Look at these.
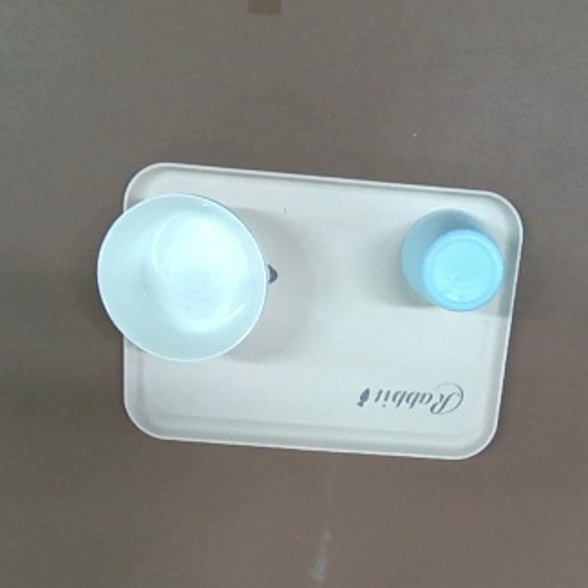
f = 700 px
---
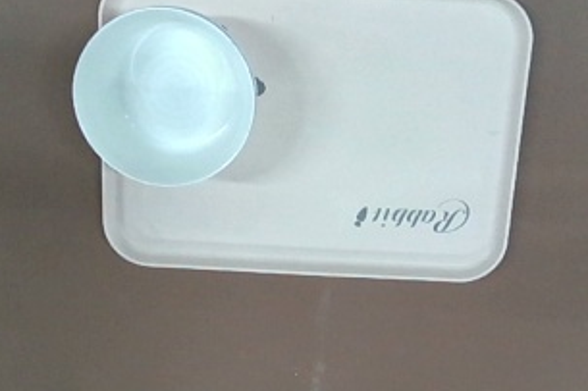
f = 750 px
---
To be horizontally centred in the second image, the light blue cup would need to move right.
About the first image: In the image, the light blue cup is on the right.
